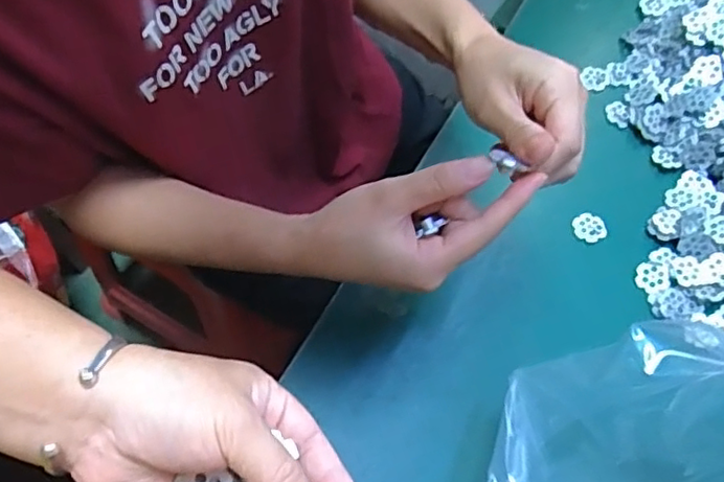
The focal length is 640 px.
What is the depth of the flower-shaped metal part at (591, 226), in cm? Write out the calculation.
Opposite edges: (571, 227), (606, 228)
Real span ≈ 2.9 cm
Apparent span = √((606 - 571)² + (228 - 227)²) = 35 px
Distance from the camera = focal length · real span / apparent span = 640 · 2.9 / 35 = 53.0 cm
